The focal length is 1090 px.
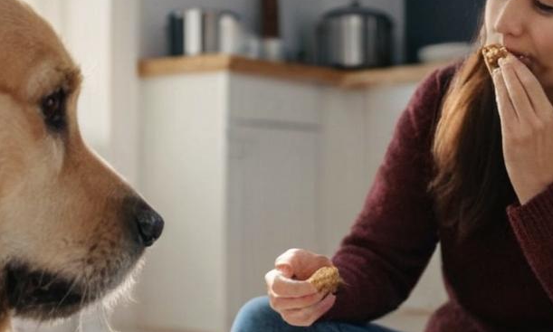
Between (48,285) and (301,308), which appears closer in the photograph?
(48,285)

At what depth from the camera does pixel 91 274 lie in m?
1.22

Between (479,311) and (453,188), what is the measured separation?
23 centimetres

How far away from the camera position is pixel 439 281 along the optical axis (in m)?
3.68

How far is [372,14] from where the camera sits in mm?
4040

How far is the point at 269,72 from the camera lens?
3.53m

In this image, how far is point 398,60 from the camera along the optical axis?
466 cm

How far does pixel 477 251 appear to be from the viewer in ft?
5.86

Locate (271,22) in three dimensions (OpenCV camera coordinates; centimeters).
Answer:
(-2, -54, 406)

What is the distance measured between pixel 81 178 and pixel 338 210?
2.78 m

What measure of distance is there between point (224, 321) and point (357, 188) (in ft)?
2.77

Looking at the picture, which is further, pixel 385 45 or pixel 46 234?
pixel 385 45

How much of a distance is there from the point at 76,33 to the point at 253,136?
0.66 metres

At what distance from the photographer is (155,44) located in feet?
12.0

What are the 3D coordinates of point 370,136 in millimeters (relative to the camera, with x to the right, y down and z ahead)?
(336, -107, 3892)

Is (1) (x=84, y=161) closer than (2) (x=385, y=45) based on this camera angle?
Yes

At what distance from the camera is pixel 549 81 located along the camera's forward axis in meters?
1.71

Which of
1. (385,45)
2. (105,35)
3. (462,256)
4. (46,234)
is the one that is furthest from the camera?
(385,45)

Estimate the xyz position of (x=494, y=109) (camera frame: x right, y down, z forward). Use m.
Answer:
(0.35, -0.09, 1.75)

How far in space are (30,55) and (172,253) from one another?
7.97 feet

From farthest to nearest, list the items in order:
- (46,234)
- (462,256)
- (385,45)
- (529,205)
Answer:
(385,45)
(462,256)
(529,205)
(46,234)

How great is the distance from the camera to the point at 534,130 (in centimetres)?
153

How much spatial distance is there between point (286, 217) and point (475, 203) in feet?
6.43
